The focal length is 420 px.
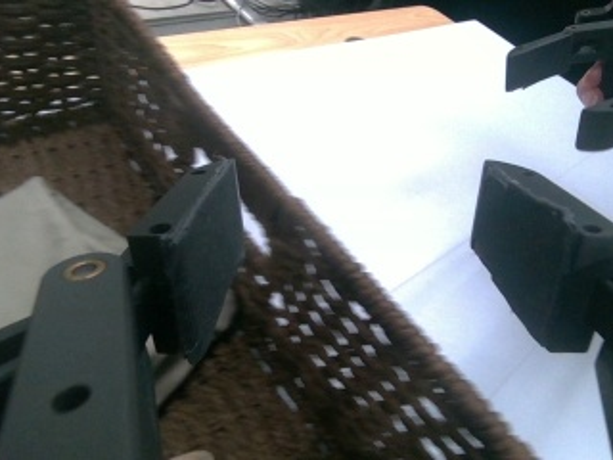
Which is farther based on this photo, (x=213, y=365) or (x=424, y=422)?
(x=213, y=365)

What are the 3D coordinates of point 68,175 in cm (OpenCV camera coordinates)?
(-16.6, -3.8, 29.8)

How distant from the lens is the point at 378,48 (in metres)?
0.540

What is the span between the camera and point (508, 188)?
0.092 meters

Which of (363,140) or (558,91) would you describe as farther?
(558,91)

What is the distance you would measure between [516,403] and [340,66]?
1.293 feet

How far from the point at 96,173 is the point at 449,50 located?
1.650 ft

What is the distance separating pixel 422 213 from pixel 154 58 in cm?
23.4

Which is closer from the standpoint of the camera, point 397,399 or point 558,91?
point 397,399

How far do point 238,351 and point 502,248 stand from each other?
18.1 centimetres

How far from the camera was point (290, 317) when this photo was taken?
0.666 feet

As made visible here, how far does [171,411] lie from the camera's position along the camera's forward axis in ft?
0.700

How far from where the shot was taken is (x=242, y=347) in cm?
24.3

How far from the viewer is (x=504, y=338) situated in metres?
0.287

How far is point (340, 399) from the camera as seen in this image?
7.47 inches

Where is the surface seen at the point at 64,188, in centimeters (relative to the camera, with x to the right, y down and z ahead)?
(-16.4, -2.8, 29.0)

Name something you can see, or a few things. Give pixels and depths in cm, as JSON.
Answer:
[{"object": "cloth", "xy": [0, 259], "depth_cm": 22.2}]

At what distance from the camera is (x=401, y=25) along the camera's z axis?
0.656 metres
